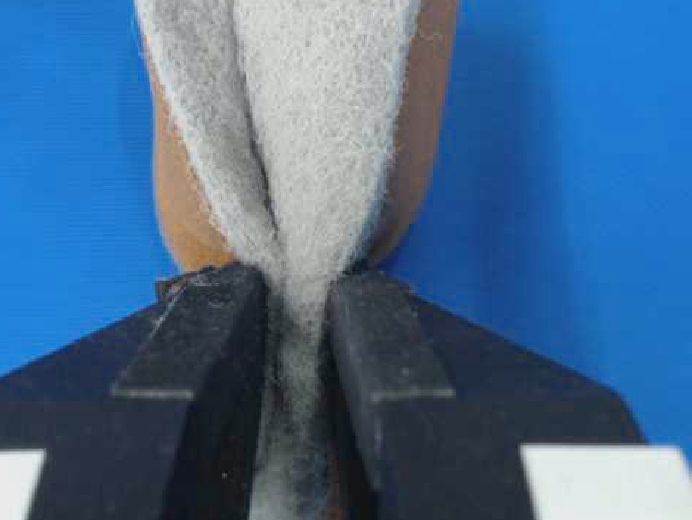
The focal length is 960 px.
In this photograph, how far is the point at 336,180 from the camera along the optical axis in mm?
142

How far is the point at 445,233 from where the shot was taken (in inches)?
6.47

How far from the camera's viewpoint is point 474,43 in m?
0.17

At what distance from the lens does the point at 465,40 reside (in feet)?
0.55

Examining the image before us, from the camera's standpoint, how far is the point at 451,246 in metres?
0.16

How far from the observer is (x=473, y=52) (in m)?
0.17

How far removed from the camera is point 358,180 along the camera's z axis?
142mm
